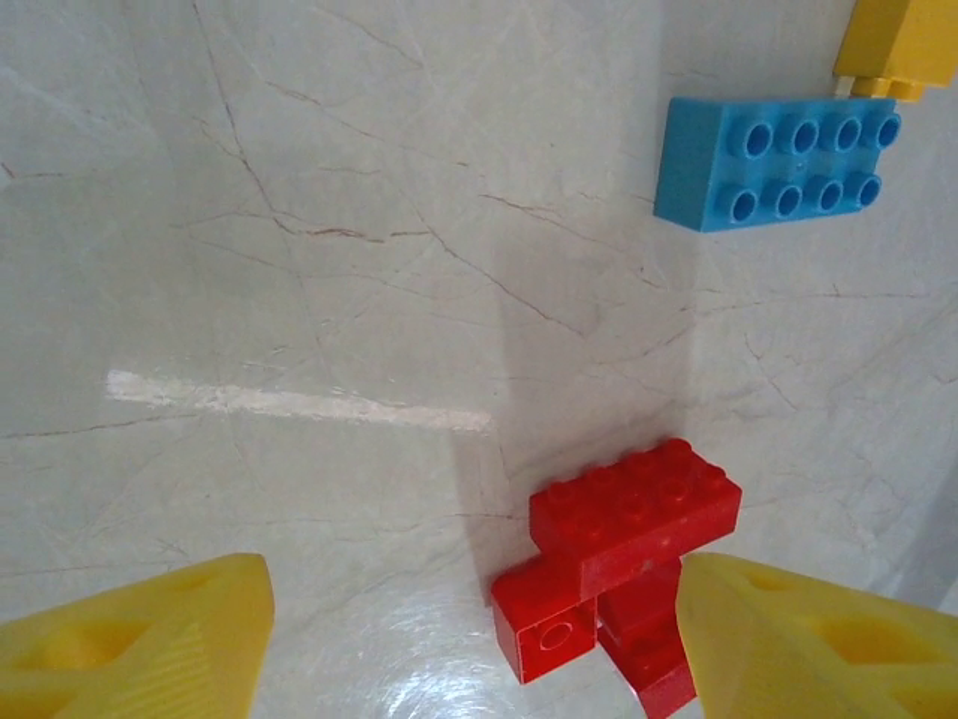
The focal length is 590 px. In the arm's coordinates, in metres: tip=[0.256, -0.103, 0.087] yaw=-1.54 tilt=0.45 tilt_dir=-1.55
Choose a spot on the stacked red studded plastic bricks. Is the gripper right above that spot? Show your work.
Stacked red studded plastic bricks: at (629, 517)
Where the gripper would land: (350, 386)
Gap right in the image ~ 0.075 m
Gap up in the image ~ -0.052 m
Image right, in the arm's axes = (cos(yaw), sin(yaw)) = (cos(-1.54), sin(-1.54)) = (0.031, -1.000)
Image up, in the arm's axes = (-sin(yaw), cos(yaw)) = (1.000, 0.031)
Move = gap right * image right + gap up * image up = 0.075 * (0.031, -1.000) + (-0.052) * (1.000, 0.031) = (-0.050, -0.077) m
Target = tip + move = (0.256, -0.103) + (-0.050, -0.077) = (0.206, -0.180) m
Distance to move = sqrt((-0.050)**2 + (-0.077)**2) = 0.092 m
Lined up (within 0.02 m)? 0.092 >= 0.02, so no
